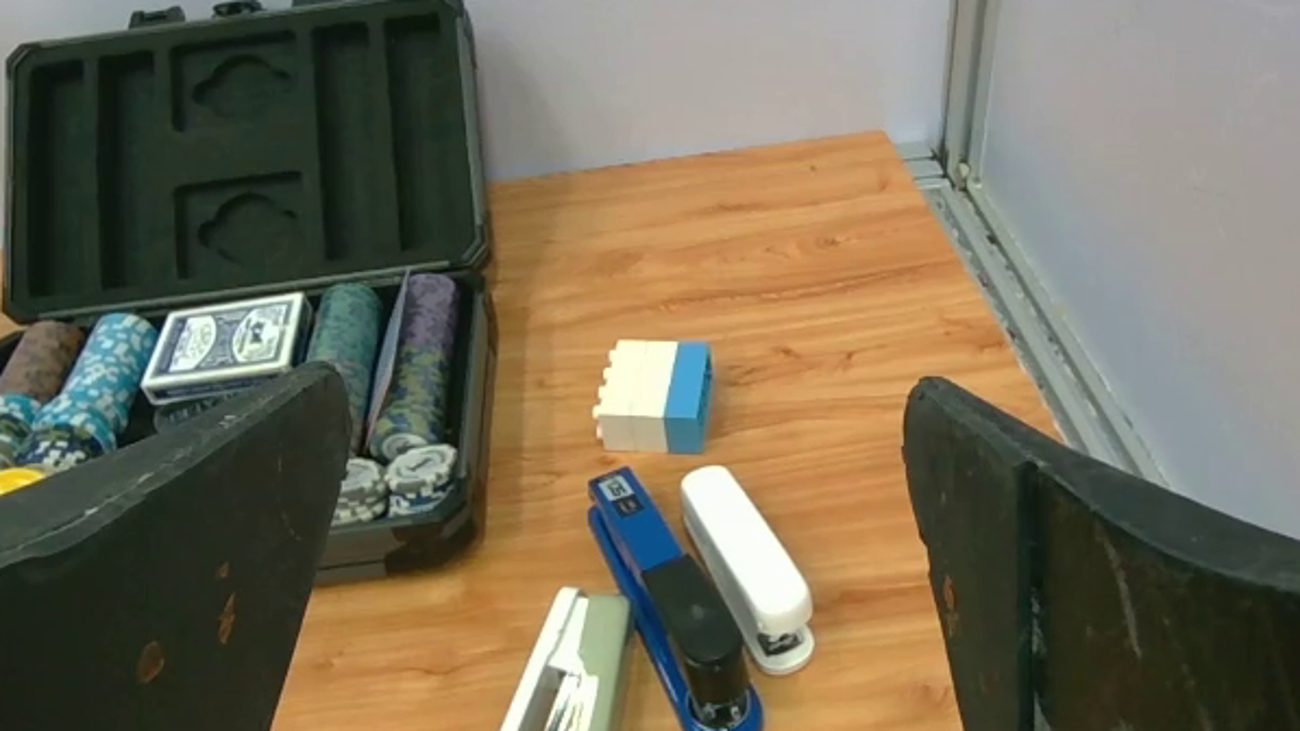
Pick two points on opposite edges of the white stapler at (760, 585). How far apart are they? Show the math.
Actual size ~ 10.6 cm
Endpoints: (697, 469), (803, 664)
Size in the image = sqrt((803 - 697)**2 + (664 - 469)**2) = 222 px
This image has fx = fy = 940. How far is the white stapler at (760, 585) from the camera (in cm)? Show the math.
Depth = focal length * actual size / size in the image = 940 * 10.6 / 222 = 44.9 cm
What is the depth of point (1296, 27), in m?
0.397
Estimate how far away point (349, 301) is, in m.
0.602
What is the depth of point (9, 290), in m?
0.631
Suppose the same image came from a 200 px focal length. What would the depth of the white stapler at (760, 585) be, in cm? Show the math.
Depth = focal length * actual size / size in the image = 200 * 10.6 / 222 = 9.5 cm
